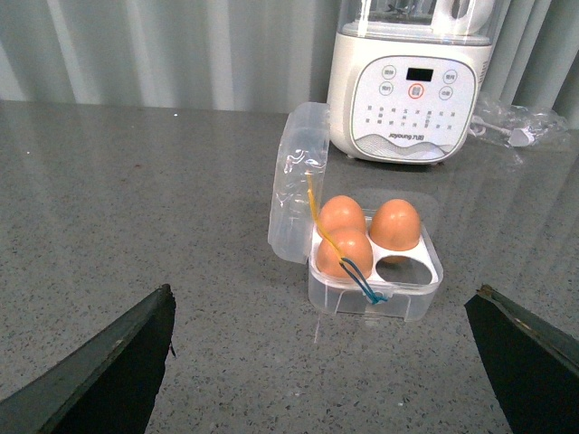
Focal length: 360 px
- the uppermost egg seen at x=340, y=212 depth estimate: 29 cm
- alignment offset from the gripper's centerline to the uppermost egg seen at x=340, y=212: Right: 3 cm, down: 7 cm
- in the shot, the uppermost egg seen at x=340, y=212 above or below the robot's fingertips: Above
